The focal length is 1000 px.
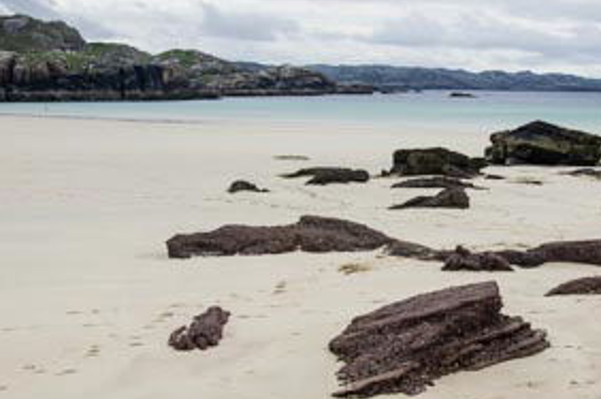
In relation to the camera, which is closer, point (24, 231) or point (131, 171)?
point (24, 231)

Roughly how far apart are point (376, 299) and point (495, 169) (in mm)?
21876

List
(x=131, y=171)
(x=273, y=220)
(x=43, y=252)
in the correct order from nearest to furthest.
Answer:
(x=43, y=252)
(x=273, y=220)
(x=131, y=171)

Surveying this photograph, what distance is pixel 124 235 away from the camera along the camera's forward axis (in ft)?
56.1

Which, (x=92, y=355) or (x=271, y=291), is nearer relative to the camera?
(x=92, y=355)

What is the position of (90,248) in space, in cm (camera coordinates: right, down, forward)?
(-314, 75, 1574)

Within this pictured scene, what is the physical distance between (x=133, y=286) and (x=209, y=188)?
13.6 metres

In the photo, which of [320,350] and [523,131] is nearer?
[320,350]

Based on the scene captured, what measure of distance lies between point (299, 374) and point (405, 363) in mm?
914

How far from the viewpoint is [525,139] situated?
33925 mm

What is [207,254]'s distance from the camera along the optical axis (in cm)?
1462

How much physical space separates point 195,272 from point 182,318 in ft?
9.46

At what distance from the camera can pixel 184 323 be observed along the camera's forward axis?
10.3 metres

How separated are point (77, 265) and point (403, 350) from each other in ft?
23.1

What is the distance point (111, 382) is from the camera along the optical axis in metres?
8.33

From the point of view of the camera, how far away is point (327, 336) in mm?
9366

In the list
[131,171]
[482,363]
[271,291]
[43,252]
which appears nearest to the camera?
[482,363]

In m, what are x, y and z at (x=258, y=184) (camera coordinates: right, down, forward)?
(-1.08, -0.39, 27.34)

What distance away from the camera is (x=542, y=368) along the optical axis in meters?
8.17

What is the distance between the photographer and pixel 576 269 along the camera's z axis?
13.0 meters

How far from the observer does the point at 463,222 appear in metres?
18.7

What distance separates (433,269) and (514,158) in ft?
71.7

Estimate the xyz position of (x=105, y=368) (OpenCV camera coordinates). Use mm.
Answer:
(-1633, 1432, 8751)
